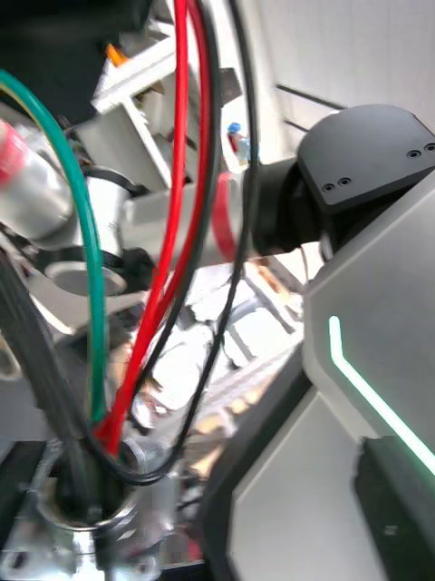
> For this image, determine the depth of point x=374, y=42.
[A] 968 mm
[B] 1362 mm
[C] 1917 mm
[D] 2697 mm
[C]
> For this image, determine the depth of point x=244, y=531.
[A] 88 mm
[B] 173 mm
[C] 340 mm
[B]
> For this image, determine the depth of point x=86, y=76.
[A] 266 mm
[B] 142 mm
[B]
